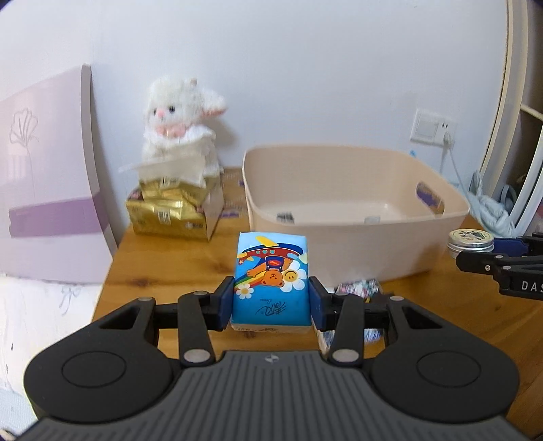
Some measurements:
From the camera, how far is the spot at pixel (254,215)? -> 23.5 centimeters.
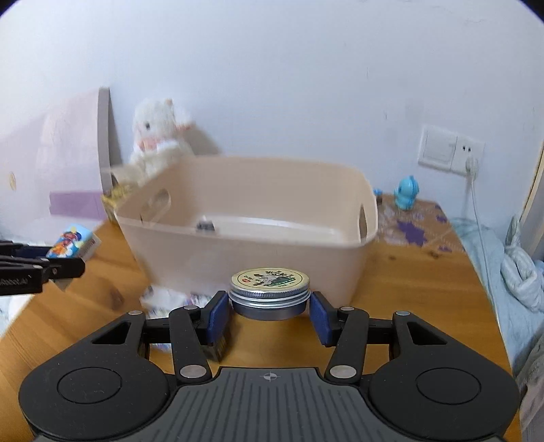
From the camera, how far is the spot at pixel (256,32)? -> 38.9 centimeters.
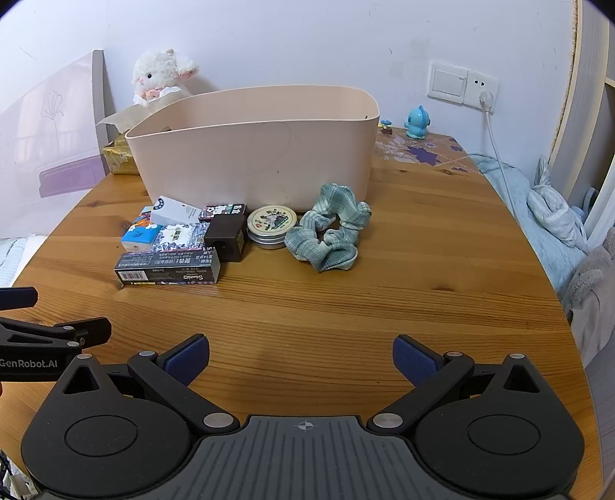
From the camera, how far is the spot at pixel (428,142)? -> 51.3 centimeters.
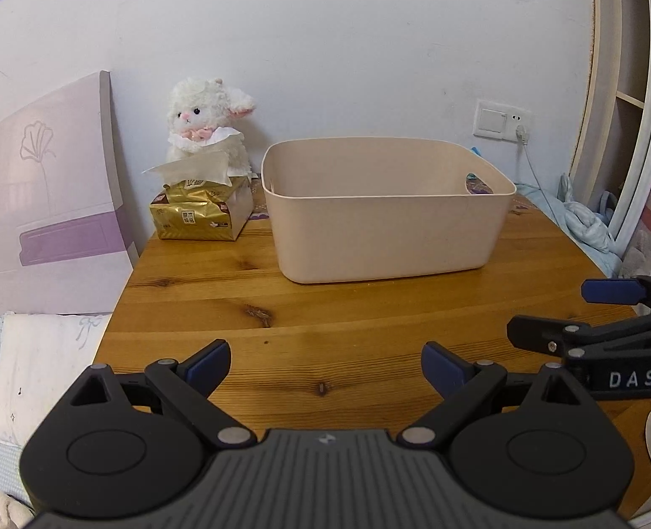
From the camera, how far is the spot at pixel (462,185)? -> 44.2 centimeters.
